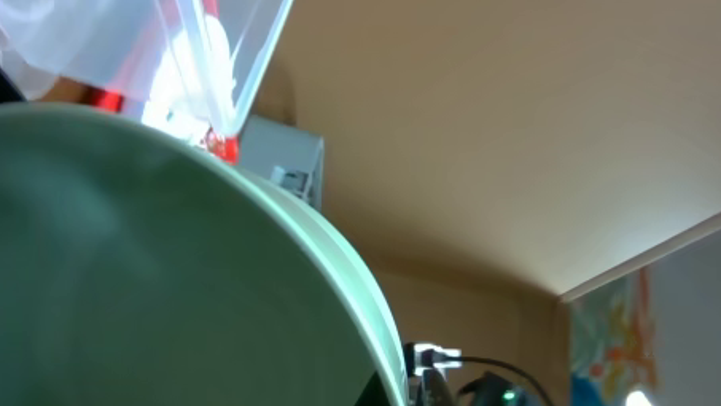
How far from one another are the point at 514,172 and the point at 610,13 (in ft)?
1.051

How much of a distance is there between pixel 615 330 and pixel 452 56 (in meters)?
1.975

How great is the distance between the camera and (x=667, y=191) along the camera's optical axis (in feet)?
2.477

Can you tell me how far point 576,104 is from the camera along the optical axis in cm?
64.2

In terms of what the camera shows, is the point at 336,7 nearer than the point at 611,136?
Yes

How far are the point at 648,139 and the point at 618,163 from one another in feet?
0.217

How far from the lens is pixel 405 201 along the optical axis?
94.7 cm

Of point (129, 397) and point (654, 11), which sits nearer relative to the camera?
point (129, 397)

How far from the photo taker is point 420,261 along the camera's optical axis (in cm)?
116.7

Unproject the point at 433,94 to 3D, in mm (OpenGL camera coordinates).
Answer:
(100, 145, -690)

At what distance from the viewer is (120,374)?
0.139 meters

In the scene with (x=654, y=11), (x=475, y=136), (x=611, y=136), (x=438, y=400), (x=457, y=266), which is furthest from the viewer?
(x=457, y=266)

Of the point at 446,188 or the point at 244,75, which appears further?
the point at 446,188

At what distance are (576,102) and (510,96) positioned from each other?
85 millimetres

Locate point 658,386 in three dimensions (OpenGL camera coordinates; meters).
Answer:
(1.257, -0.774, -2.044)

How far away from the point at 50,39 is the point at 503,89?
1.679 ft

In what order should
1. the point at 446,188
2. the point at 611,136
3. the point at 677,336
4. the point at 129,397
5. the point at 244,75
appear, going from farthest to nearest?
the point at 677,336, the point at 446,188, the point at 611,136, the point at 244,75, the point at 129,397

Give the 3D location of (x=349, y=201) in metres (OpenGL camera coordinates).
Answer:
(-0.018, 0.003, -0.993)

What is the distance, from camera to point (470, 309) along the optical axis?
1.207m

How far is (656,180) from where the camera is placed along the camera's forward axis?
0.738m

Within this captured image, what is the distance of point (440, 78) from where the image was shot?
0.660 m

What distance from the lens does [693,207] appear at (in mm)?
773

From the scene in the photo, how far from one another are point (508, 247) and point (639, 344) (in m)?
1.515
